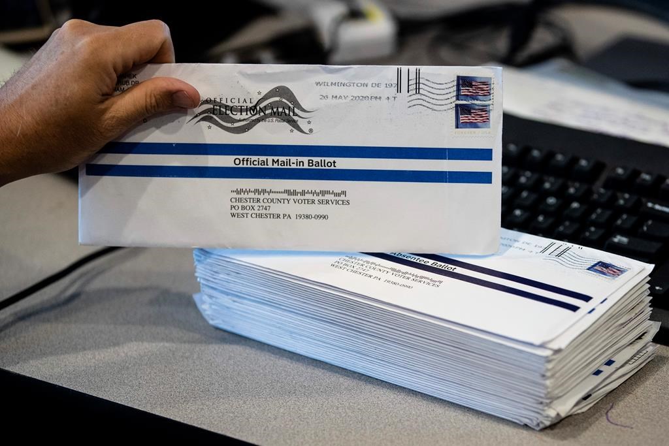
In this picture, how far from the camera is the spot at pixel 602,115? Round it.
85 cm or so.
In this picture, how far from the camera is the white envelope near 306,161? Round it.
64 cm or so.
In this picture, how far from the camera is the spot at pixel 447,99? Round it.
63 cm or so.
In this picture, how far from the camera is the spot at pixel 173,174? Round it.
65 cm or so.
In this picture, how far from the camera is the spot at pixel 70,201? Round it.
83 cm or so.
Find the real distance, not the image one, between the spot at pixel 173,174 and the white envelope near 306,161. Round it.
Approximately 8 cm.
